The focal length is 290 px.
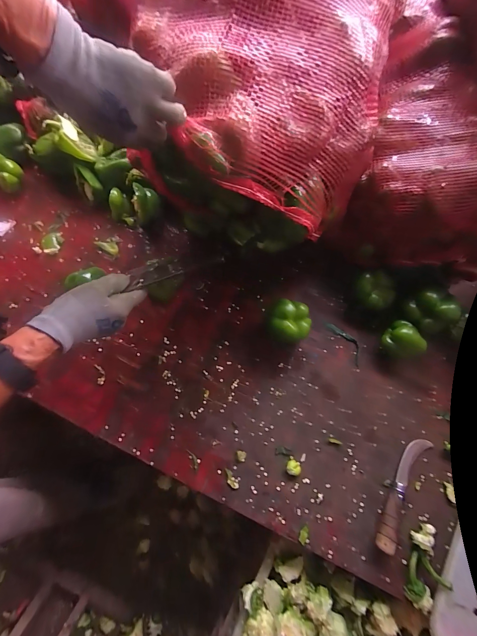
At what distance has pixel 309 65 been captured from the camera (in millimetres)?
331

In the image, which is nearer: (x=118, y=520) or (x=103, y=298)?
(x=103, y=298)

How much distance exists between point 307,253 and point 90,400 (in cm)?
46.8

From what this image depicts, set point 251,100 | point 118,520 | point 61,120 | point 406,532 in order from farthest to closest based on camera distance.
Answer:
point 118,520
point 61,120
point 406,532
point 251,100

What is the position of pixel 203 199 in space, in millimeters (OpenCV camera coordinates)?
(-53, -180, 439)

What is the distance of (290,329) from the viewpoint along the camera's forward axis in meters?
0.46

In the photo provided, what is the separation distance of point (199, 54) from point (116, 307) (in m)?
0.30

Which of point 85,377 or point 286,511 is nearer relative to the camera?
point 286,511

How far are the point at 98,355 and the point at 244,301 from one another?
0.904 ft

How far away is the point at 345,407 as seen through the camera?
1.580 ft

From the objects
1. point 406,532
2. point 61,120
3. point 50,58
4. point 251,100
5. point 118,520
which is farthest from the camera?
point 118,520

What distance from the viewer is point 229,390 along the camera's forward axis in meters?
0.49

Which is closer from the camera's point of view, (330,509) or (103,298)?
(103,298)

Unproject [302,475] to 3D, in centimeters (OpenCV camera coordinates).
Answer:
(9.8, 24.3, 44.8)

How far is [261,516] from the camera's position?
0.43 m

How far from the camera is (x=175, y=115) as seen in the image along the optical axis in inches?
11.71

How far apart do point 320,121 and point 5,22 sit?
29.5 cm

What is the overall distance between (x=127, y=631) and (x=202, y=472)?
40.0 cm

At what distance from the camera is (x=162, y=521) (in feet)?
2.17

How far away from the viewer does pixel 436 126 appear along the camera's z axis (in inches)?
17.02

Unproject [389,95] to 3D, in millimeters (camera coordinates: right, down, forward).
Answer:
(254, -373, 487)

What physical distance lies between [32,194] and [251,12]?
0.55 m

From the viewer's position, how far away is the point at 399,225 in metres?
0.46
